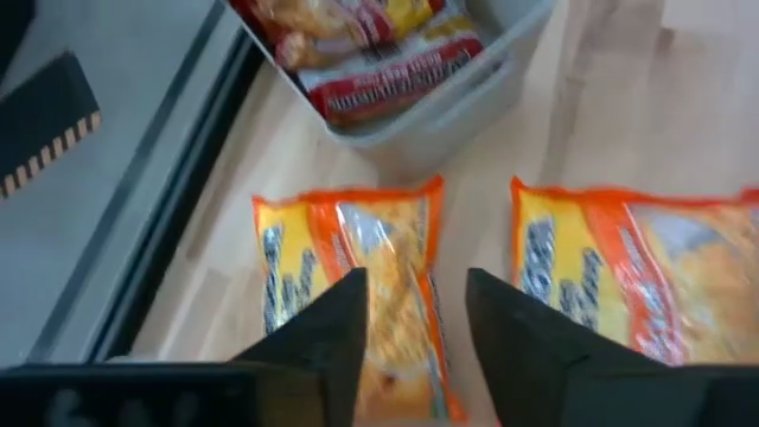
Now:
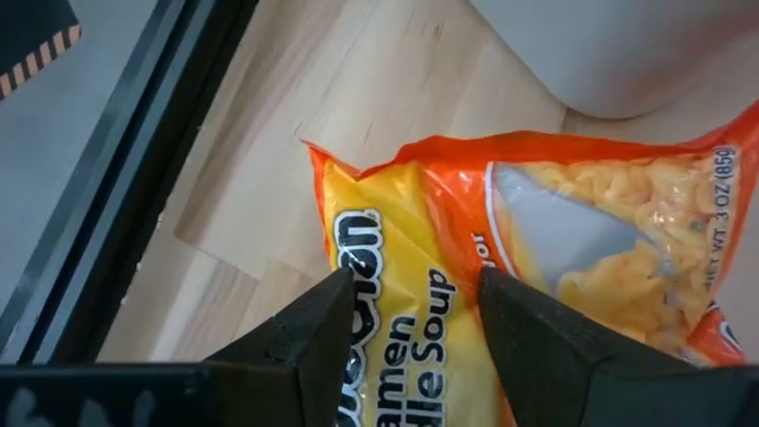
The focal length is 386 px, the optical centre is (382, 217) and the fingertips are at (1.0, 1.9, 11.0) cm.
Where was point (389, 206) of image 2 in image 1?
[286, 225]
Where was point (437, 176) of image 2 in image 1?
[315, 207]
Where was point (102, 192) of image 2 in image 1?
[150, 233]
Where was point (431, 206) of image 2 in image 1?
[310, 222]
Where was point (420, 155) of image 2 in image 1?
[308, 199]
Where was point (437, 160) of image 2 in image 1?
[315, 201]
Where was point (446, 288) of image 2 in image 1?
[311, 259]
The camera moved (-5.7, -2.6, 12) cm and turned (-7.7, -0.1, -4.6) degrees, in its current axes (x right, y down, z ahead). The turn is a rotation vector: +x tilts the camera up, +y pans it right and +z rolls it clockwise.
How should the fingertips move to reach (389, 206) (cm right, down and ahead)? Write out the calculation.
Same point in image 1: (286, 225)
Lens distortion: small
With the camera's turn undone = (286, 225) rotated by (7.7, 0.1, 4.6) degrees = (288, 165)
Parallax in x = 288 - 389 = -101 px
Pixels from centre = 288 - 382 = -94 px
Depth = (focal length * move right - pixels from centre * move ahead) / parallax = (386 * (-5.7) - (-94) * 12) / (-101) = (-2200.2 - (-1128)) / (-101) = -1072.2 / (-101) = 10.6 cm
Right of the camera = (x - centre x) * depth / focal length = (389 - 382) * 10.6 / 386 = 0.2 cm
Down from the camera = (y - centre y) * depth / focal length = (206 - 217) * 10.6 / 386 = -0.3 cm
From the fingertips = (right, down, depth) - fingertips = (0.2, -0.3, 10.6) - (1.0, 1.9, 11.0) = (-0.8, -2.2, -0.4) cm
Between the fingers? no
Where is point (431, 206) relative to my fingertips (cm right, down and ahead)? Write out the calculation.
Same point in image 1: (310, 222)
Lens distortion: small
With the camera's turn undone = (310, 222) rotated by (7.7, 0.1, 4.6) degrees = (312, 164)
Parallax in x = 312 - 431 = -119 px
Pixels from centre = 312 - 382 = -70 px
Depth = (focal length * move right - pixels from centre * move ahead) / parallax = (386 * (-5.7) - (-70) * 12) / (-119) = (-2200.2 - (-840)) / (-119) = -1360.2 / (-119) = 11.4 cm
Right of the camera = (x - centre x) * depth / focal length = (431 - 382) * 11.4 / 386 = 1.4 cm
Down from the camera = (y - centre y) * depth / focal length = (206 - 217) * 11.4 / 386 = -0.3 cm
From the fingertips = (right, down, depth) - fingertips = (1.4, -0.3, 11.4) - (1.0, 1.9, 11.0) = (0.4, -2.2, 0.4) cm
Between the fingers? no
